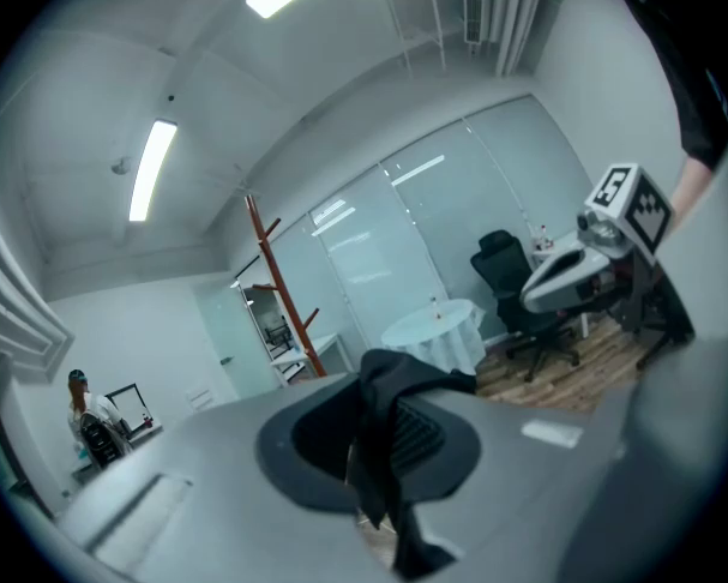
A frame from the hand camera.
**What distance separates the surface at (355, 198) from the surface at (211, 265) in metres? Leave out the unit.**
2.85

**What distance is the surface at (211, 265) from the camera at in metres? Leave out the unit.**
2.71

**Estimate how far from the lens the surface at (307, 269) is. Use metres. Leave out the unit.**
2.42

**Looking at this photo, what's the depth of the surface at (491, 307) in metres? Leave out the unit.**
1.74

